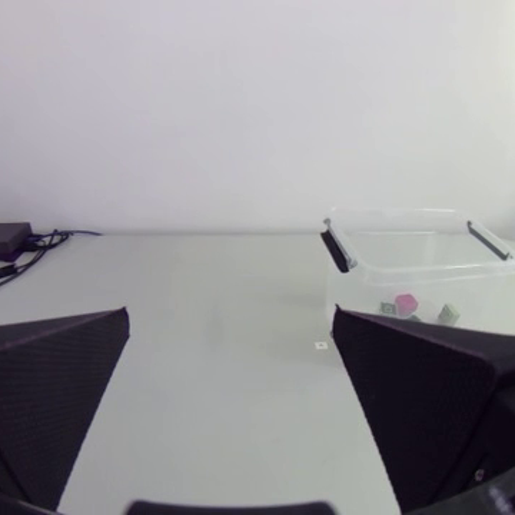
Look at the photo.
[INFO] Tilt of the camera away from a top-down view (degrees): 60
